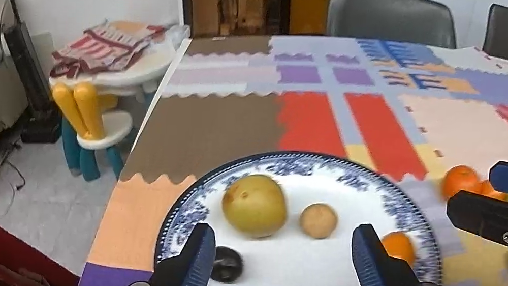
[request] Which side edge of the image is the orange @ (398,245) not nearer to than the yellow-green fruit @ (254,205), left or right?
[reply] left
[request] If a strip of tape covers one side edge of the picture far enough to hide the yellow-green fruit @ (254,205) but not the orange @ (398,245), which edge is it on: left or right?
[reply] left
